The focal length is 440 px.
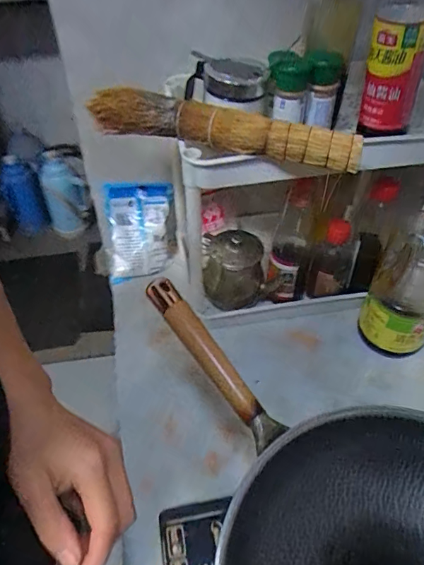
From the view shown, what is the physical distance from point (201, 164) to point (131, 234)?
0.984ft

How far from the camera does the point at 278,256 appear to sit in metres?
0.680

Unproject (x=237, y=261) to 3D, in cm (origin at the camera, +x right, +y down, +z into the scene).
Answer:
(3.6, -3.0, 64.2)

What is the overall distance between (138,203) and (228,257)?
0.196 metres

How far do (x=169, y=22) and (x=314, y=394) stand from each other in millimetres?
530

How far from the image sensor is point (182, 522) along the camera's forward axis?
1.535ft

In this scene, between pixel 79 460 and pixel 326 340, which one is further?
pixel 326 340

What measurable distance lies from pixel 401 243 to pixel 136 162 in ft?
1.376

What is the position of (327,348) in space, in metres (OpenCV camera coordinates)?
(0.180, 0.103, 0.690)

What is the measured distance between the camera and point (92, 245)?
182.8 centimetres

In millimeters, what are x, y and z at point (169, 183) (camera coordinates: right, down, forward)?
(-68, -159, 716)

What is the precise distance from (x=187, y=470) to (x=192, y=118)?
0.415m

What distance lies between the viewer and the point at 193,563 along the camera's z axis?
44.4 cm

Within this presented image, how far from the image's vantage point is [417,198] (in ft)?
2.067

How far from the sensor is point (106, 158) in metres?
0.718

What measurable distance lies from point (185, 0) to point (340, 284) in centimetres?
44.0

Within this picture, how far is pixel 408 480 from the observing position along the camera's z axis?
0.468 m

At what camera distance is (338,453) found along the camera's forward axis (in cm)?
46.4

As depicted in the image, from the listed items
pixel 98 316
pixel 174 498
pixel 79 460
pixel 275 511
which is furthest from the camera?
pixel 98 316

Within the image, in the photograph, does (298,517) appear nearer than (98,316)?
Yes

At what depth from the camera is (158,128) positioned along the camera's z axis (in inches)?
19.14

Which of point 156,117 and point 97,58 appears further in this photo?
point 97,58

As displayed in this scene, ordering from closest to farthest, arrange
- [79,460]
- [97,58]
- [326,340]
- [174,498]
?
1. [79,460]
2. [174,498]
3. [97,58]
4. [326,340]
